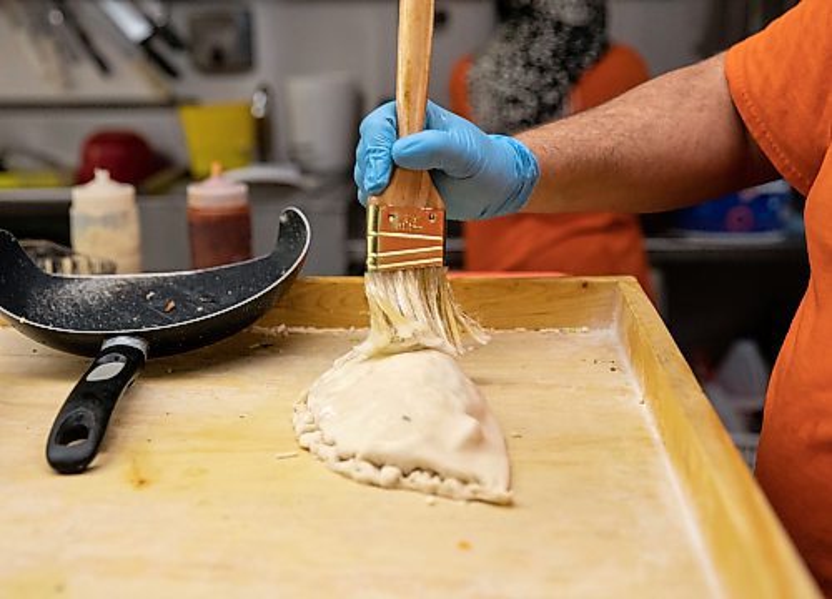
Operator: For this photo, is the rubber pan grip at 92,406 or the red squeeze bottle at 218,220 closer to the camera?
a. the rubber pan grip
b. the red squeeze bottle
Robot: a. the rubber pan grip
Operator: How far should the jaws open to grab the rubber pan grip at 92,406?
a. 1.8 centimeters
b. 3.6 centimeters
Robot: b. 3.6 centimeters
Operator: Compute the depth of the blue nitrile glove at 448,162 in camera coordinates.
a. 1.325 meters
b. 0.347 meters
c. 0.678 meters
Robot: a. 1.325 meters
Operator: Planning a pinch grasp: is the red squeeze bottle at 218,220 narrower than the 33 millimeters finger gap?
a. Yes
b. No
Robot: b. No
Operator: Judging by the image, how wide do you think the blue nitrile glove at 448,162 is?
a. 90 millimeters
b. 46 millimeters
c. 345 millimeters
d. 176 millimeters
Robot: a. 90 millimeters
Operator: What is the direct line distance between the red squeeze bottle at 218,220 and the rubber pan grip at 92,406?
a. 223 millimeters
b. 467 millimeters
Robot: b. 467 millimeters
